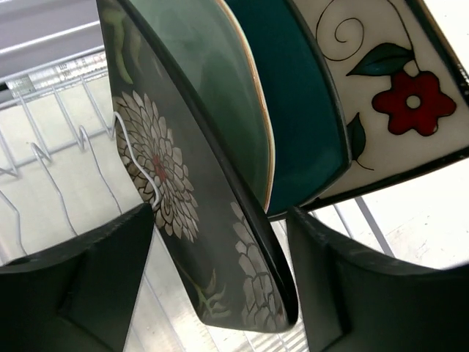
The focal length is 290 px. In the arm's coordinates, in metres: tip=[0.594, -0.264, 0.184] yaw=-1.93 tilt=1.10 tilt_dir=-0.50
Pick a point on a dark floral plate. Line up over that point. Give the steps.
Dark floral plate: at (214, 226)
Where the gripper would land: (218, 211)
Offset right in the image ≈ -0.003 m
Offset up in the image ≈ -0.009 m
Image right, in the arm's axes = (cos(yaw), sin(yaw)) = (cos(-1.93), sin(-1.93)) = (-0.352, -0.936)
Image up, in the arm's axes = (-sin(yaw), cos(yaw)) = (0.936, -0.352)
Move = offset right * image right + offset up * image up = -0.003 * (-0.352, -0.936) + (-0.009) * (0.936, -0.352) = (-0.007, 0.006) m
Goal = tip + move = (0.594, -0.264) + (-0.007, 0.006) = (0.587, -0.258) m
Length of the move = sqrt((-0.007)^2 + 0.006^2) = 0.009 m
Already lined up (within 0.02 m)? 0.009 < 0.02, so yes
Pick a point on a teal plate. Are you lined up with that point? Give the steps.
Teal plate: at (308, 125)
Where the gripper would land: (218, 211)
Offset right in the image ≈ 0.052 m
Offset up in the image ≈ 0.050 m
Image right, in the arm's axes = (cos(yaw), sin(yaw)) = (cos(-1.93), sin(-1.93)) = (-0.352, -0.936)
Image up, in the arm's axes = (-sin(yaw), cos(yaw)) = (0.936, -0.352)
Move = offset right * image right + offset up * image up = 0.052 * (-0.352, -0.936) + 0.050 * (0.936, -0.352) = (0.028, -0.066) m
Goal = tip + move = (0.594, -0.264) + (0.028, -0.066) = (0.622, -0.330) m
Length of the move = sqrt(0.028^2 + (-0.066)^2) = 0.072 m
Lined up (within 0.02 m)? 0.072 >= 0.02, so no
